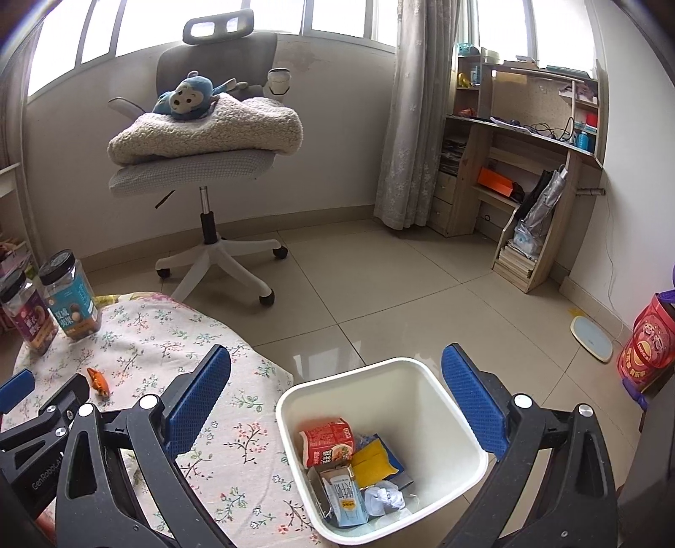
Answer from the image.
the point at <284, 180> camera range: 1.261 m
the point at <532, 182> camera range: 1.069 m
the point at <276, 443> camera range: 0.251 m
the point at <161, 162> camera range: 0.489 m
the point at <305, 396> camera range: 0.321 m
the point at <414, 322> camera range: 0.833 m
